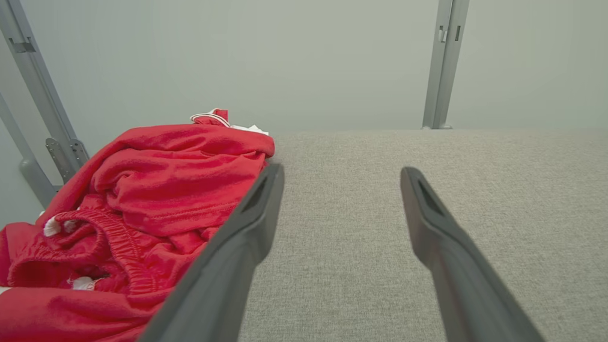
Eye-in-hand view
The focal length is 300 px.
I want to know how far the spot at (503, 67) is from the camera. I need it in centimetres.
66.3 cm
I want to know how far the spot at (461, 22) is from the camera. I need it in centimetres.
61.7 cm
I want to know how far the spot at (477, 158) is from the camera. I need it in centimetres.
35.6 cm
I want to know how far the spot at (151, 109) is from the camera. I need it in centimetres.
69.1 cm
I want to know how far the spot at (69, 234) is from the camera. I need it in centimetres.
25.2 cm
I want to know how far the spot at (539, 302) is from the camera. I need it in centimetres.
19.7 cm
Depth estimate for the spot at (202, 50), please. I need it in centimetres.
62.2 cm
What's the distance between the spot at (151, 109) and the spot at (477, 158)? I need it in centimetres.
66.8 cm
